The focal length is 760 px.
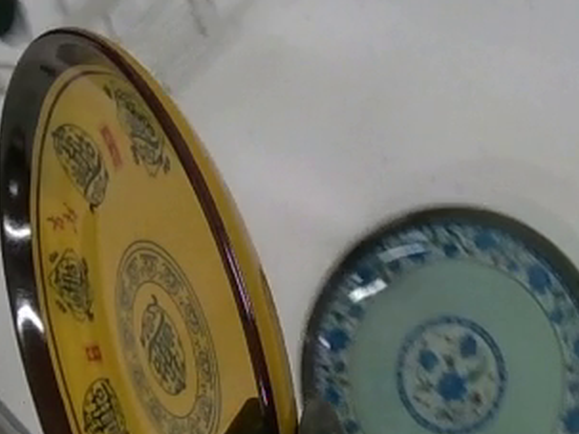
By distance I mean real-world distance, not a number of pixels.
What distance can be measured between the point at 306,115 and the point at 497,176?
11.3 centimetres

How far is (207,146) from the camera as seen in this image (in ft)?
1.45

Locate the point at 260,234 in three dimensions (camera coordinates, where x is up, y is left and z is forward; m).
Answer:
(-0.010, 0.015, 0.411)

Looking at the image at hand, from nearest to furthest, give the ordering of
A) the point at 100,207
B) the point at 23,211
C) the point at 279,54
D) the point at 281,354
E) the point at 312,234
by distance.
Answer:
1. the point at 281,354
2. the point at 100,207
3. the point at 23,211
4. the point at 312,234
5. the point at 279,54

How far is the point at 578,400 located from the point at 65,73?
0.737ft

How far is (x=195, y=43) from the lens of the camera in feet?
1.49

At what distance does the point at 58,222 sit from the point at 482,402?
196 mm

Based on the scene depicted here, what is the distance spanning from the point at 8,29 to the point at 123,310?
0.318ft

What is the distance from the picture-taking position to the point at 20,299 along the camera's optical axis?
23.4 centimetres

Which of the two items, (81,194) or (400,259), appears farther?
(400,259)

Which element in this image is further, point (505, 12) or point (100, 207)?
point (505, 12)

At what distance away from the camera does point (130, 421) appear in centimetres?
21.2

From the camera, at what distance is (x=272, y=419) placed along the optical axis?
12.2 cm

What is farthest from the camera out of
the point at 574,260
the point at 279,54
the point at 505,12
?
the point at 279,54

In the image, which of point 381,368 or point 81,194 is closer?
point 81,194

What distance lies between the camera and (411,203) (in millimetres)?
357

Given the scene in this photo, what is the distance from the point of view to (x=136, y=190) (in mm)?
180

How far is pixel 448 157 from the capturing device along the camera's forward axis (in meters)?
0.35

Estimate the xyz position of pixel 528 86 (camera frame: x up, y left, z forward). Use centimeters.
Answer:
(5.5, -10.3, 32.9)

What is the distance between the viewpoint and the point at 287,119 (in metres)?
0.41

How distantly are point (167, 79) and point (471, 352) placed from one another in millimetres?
252

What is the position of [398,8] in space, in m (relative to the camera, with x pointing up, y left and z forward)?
(0.099, -0.053, 0.375)
